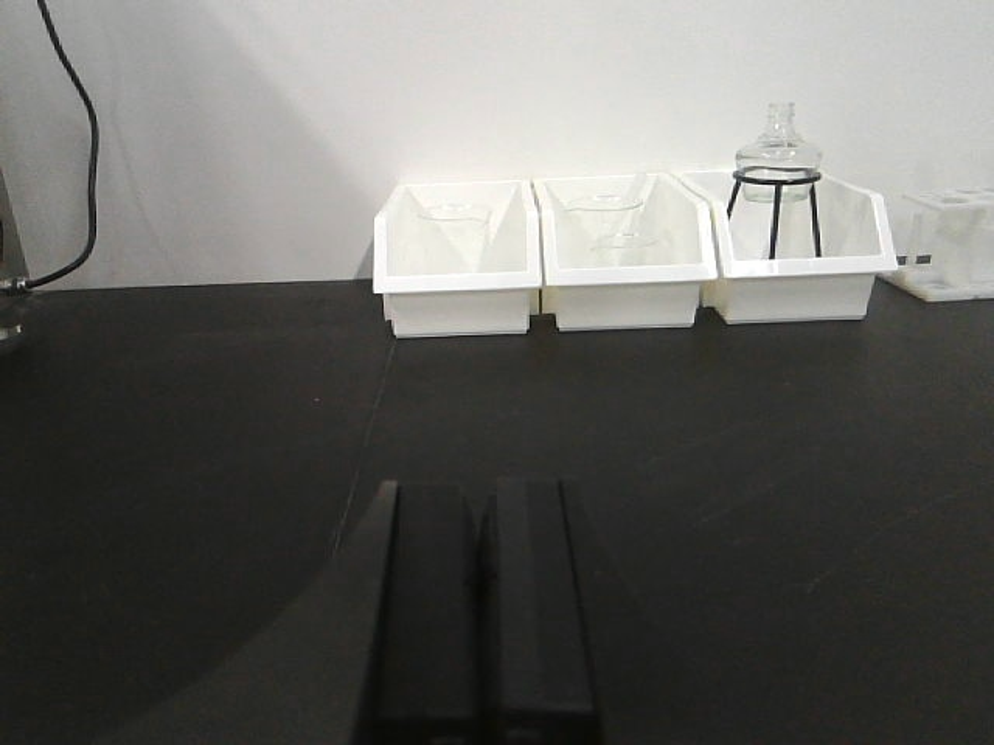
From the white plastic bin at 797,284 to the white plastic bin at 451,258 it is 36 cm.
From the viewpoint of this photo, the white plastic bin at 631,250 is 78 cm away.
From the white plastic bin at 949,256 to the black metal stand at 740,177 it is 24 cm.
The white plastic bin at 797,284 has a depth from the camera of 70 cm.
